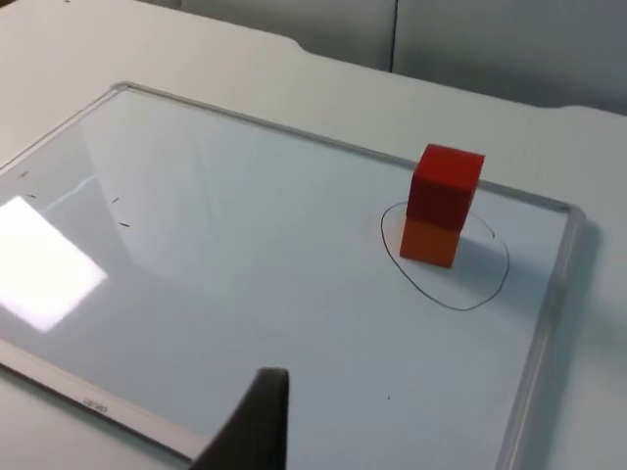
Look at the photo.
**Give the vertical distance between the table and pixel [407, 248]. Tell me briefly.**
It's 0.8 inches up.

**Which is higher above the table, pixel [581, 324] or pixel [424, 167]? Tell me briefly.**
It's pixel [424, 167].

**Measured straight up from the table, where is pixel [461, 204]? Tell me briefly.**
It's 3.4 inches up.

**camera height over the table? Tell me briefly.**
It's 15.8 inches up.

